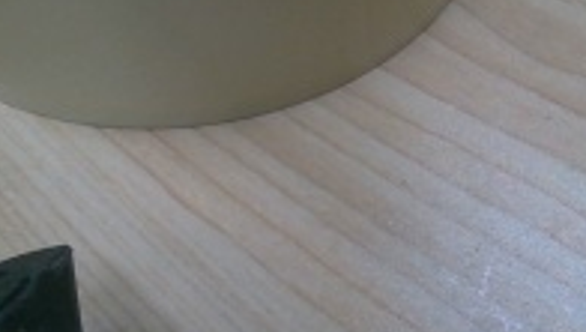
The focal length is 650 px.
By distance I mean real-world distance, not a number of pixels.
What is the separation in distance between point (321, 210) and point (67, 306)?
46 mm

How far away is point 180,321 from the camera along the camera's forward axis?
0.100 m

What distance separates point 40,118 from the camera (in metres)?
0.123

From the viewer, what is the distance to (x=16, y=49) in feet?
0.342

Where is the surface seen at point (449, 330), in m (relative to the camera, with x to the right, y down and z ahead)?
(0.024, 0.025, 0.097)

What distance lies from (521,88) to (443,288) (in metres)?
0.044

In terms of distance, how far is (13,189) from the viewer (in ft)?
0.376

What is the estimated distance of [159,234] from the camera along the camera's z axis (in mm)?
109

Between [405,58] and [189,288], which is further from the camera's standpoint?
[405,58]

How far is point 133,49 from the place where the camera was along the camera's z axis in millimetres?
100

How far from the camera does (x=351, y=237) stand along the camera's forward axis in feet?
0.349

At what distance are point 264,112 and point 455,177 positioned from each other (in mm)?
36

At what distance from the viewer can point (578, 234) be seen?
4.12 inches

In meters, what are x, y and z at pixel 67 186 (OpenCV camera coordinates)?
(-0.039, 0.004, 0.114)

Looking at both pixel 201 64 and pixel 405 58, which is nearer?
pixel 201 64

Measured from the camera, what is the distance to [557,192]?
10.9 centimetres

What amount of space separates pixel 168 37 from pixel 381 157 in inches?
1.62

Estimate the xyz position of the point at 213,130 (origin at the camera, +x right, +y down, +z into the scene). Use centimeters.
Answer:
(-1.4, -0.6, 11.9)

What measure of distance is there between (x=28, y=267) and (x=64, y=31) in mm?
39
